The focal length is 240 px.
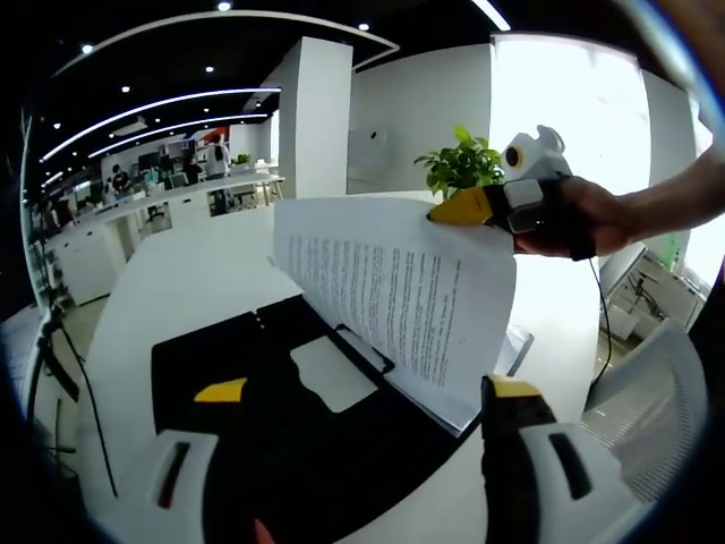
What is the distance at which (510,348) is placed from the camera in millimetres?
263

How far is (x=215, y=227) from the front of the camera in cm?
71.6

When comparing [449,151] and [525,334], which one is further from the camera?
[449,151]

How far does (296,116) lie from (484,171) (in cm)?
239.3

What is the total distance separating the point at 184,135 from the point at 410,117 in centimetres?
650.8

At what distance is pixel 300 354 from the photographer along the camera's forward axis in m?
0.267

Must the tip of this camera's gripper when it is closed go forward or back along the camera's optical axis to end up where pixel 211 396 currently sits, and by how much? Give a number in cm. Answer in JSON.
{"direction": "back", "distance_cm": 4.2}

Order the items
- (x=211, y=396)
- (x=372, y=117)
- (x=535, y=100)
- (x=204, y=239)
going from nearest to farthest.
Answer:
(x=211, y=396), (x=204, y=239), (x=535, y=100), (x=372, y=117)

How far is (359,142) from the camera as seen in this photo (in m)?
3.195

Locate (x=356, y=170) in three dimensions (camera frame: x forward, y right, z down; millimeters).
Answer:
(3475, -155, -1563)

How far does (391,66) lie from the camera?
96.87 inches

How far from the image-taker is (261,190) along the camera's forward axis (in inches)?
149.89

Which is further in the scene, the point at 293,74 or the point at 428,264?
the point at 293,74

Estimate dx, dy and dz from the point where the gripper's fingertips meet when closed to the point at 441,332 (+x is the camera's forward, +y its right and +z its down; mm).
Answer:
(73, 59, -7)

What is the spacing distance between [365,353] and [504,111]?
2.671 meters

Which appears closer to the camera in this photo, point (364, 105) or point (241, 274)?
point (241, 274)

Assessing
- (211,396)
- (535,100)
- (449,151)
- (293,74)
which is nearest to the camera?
(211,396)

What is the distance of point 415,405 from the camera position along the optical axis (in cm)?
21.1

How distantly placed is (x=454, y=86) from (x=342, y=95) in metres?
1.365

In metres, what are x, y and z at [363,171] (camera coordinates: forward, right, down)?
(3.384, -0.049, -1.501)

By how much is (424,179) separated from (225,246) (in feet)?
8.705

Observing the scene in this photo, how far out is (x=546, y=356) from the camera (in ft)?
0.844

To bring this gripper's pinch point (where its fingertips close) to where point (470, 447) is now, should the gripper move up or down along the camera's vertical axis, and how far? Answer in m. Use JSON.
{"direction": "down", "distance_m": 0.107}

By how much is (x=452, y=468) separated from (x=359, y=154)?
3684mm

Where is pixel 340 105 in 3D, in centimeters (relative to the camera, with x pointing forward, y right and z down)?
(243.8, -32.1, -205.1)

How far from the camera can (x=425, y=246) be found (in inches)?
7.26

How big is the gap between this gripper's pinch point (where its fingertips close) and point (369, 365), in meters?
0.147
